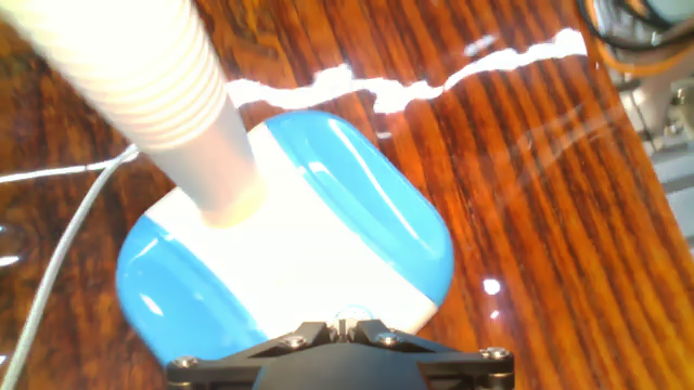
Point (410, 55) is 0.0 cm above the table.
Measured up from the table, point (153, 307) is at 3.2 cm.
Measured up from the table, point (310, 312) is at 3.3 cm.
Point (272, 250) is 3.4 cm above the table.
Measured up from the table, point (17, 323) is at 0.0 cm.
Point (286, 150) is 3.4 cm above the table.
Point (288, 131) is 3.3 cm above the table.
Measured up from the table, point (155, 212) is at 2.8 cm.
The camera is 31.1 cm above the table.
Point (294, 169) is 3.4 cm above the table.
